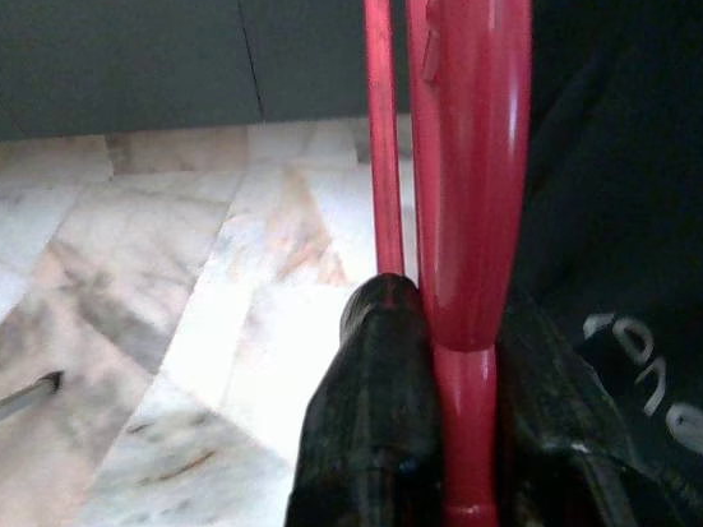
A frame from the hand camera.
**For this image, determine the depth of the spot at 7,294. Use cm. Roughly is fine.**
93cm.

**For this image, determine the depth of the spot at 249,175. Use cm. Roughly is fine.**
106cm.

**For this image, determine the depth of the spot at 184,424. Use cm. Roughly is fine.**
80cm.

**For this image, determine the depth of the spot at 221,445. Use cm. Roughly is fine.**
79cm.

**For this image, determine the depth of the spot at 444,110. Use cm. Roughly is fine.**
6cm.

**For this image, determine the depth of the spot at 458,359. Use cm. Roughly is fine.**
6cm.

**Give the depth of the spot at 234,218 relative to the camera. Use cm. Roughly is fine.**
101cm.

